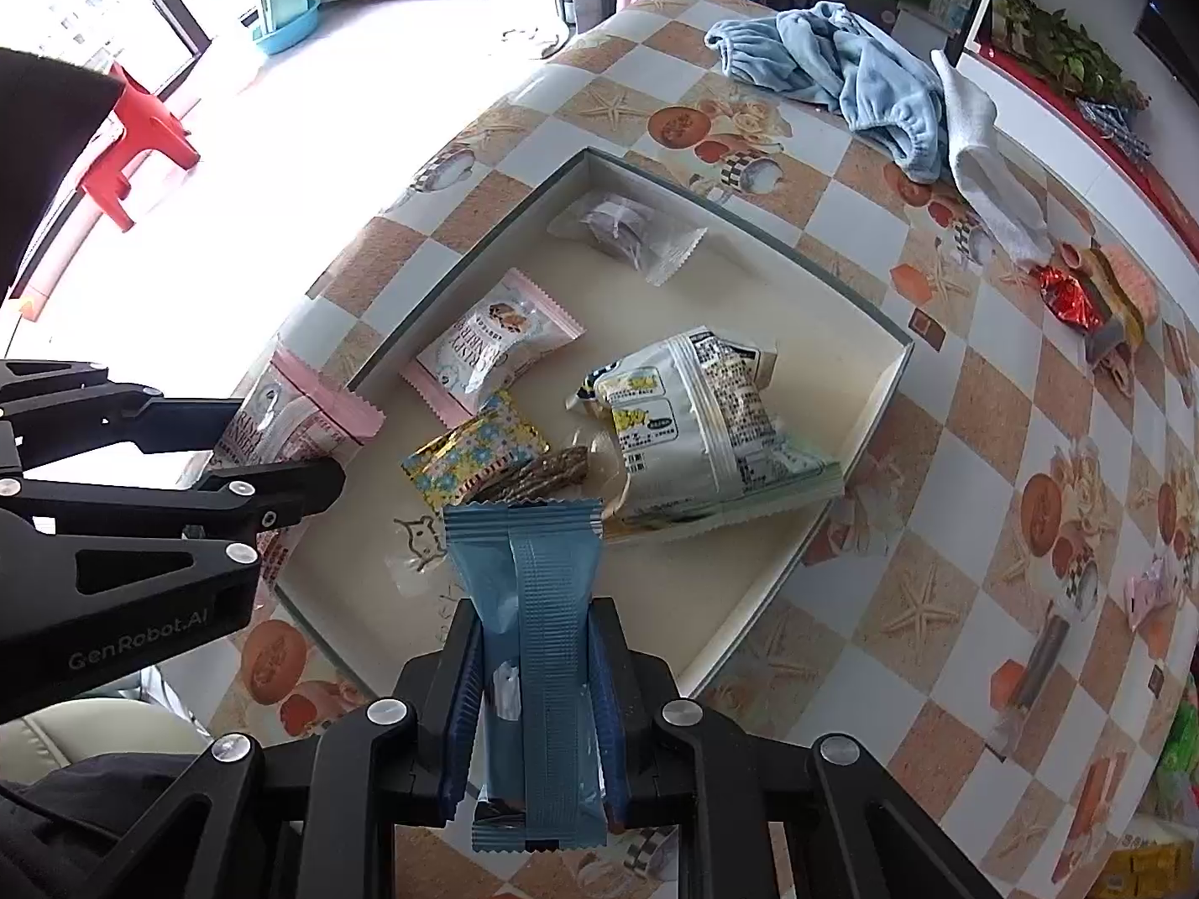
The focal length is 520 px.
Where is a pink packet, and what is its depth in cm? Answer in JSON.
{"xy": [515, 325], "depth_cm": 24.0}
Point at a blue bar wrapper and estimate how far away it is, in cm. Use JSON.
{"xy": [524, 564], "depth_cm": 11.5}
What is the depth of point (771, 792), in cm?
6.5
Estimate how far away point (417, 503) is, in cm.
24.8
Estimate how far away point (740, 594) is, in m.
0.218
